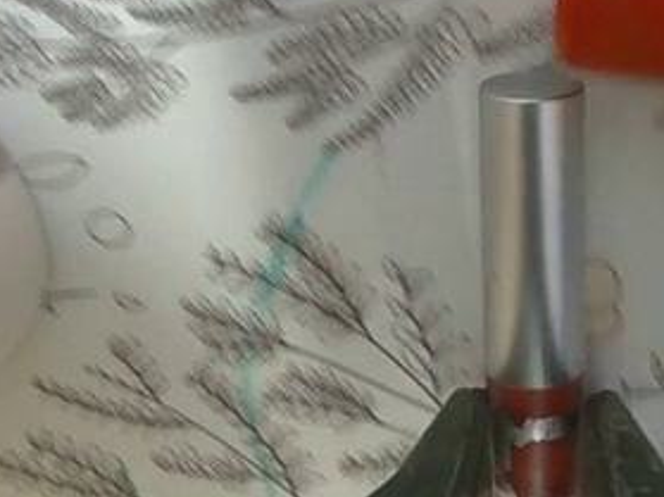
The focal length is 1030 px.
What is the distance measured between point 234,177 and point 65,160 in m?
0.025

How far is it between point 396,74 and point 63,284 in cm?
6.3

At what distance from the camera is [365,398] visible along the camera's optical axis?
0.158 meters

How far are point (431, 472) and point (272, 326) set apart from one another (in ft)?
0.183

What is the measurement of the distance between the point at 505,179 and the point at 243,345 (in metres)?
0.053

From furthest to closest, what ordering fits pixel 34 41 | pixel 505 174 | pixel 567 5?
pixel 34 41
pixel 505 174
pixel 567 5

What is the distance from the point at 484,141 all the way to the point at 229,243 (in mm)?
43

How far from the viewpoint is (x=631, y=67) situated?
110 mm

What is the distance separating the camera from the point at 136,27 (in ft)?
0.472

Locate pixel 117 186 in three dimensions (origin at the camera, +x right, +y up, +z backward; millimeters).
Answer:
(-29, 9, -155)

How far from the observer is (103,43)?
14.6 centimetres

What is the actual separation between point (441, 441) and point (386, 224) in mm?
38

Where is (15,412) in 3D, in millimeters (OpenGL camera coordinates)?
(-50, -27, -178)

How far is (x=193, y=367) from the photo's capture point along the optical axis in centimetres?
16.5

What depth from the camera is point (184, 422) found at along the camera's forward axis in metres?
0.169

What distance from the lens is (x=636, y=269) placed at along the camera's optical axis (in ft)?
0.447

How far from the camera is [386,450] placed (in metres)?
0.161

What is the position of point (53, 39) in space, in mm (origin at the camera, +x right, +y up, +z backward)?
(-36, 28, -148)

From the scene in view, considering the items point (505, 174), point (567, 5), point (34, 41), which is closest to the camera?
point (567, 5)

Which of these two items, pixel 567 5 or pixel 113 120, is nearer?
pixel 567 5

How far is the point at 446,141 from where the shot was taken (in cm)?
13.7
